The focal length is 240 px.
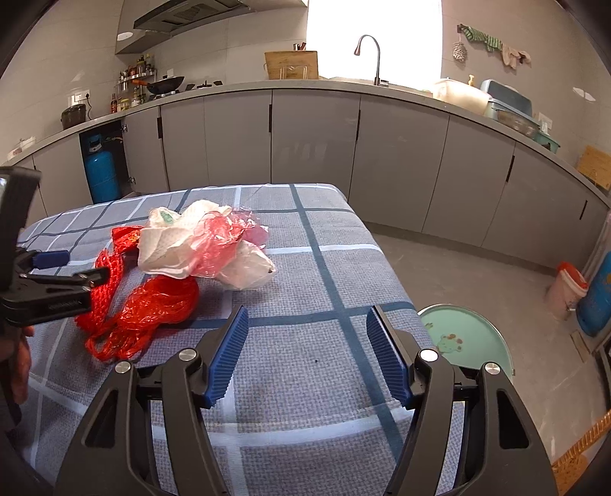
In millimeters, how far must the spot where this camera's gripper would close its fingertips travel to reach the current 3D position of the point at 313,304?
93

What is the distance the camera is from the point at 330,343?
0.185 meters

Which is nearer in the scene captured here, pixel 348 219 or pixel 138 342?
pixel 138 342

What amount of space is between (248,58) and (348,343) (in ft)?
6.346

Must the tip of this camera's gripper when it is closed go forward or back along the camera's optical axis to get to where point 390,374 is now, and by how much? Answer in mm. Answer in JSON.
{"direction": "back", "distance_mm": 51}

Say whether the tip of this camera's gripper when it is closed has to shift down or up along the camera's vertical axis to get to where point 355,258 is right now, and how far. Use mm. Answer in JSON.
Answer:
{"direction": "up", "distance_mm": 27}

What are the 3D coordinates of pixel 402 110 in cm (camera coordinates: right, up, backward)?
(43.1, 62.5, -85.6)

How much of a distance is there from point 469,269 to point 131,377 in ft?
4.502

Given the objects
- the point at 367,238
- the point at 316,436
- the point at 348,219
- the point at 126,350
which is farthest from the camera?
the point at 348,219

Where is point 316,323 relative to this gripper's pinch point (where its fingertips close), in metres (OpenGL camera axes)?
(0.008, -0.028, -0.073)

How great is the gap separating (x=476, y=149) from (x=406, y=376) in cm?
120.9

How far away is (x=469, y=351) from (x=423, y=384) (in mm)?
420

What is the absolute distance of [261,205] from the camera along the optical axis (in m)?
0.385

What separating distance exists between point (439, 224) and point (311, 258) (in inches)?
43.40

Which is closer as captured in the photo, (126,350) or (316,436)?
(316,436)

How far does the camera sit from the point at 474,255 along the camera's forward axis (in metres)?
1.143

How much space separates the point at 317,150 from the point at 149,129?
3.927ft

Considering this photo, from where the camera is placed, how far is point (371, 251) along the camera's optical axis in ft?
0.977

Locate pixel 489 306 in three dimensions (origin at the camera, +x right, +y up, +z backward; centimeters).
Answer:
(86.3, -26.2, -84.1)

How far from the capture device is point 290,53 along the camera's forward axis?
3.679 feet

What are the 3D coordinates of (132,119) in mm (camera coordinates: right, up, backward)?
(-1275, 964, -1169)

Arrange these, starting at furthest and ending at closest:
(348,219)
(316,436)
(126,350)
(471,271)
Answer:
(471,271) → (348,219) → (126,350) → (316,436)

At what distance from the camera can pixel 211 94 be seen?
1.012 m

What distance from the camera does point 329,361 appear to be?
171mm

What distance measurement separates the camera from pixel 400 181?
1.052 m

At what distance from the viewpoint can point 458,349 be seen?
14.43 inches

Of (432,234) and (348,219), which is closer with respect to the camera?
(348,219)
